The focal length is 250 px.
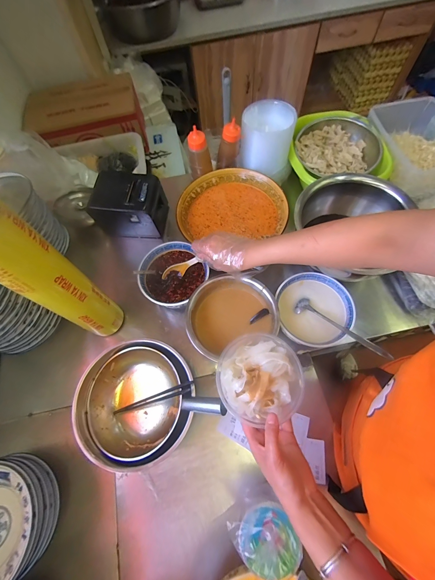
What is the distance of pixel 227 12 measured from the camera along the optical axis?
1.410m

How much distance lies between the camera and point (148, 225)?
71.6 cm

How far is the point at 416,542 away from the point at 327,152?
2.794ft

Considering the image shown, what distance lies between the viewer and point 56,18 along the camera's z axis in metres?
0.977

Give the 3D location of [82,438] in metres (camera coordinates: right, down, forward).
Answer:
(-0.265, 0.290, 0.487)

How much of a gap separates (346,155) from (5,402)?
114.9cm

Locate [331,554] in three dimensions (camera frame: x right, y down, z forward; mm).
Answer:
(141, 328, 309)

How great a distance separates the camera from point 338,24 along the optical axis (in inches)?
54.93

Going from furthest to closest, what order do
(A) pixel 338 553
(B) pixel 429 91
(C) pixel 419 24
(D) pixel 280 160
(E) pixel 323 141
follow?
(B) pixel 429 91
(C) pixel 419 24
(E) pixel 323 141
(D) pixel 280 160
(A) pixel 338 553

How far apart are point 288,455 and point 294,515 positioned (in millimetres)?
70

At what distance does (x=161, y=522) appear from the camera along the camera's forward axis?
19.95 inches

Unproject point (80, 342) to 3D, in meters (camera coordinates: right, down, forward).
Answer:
(-0.383, 0.147, 0.694)

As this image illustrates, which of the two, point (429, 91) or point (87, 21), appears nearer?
point (87, 21)

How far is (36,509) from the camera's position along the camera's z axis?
0.432 m

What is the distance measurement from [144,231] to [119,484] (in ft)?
2.053

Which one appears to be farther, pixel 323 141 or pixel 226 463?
pixel 323 141

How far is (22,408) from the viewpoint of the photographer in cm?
60.5

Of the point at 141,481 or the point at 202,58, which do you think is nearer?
the point at 141,481

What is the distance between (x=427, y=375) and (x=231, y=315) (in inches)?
16.13

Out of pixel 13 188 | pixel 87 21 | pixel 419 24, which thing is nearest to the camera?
pixel 13 188

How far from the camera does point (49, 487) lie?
0.482 meters

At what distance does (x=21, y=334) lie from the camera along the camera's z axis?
545 millimetres

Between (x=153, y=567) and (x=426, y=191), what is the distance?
1.110m
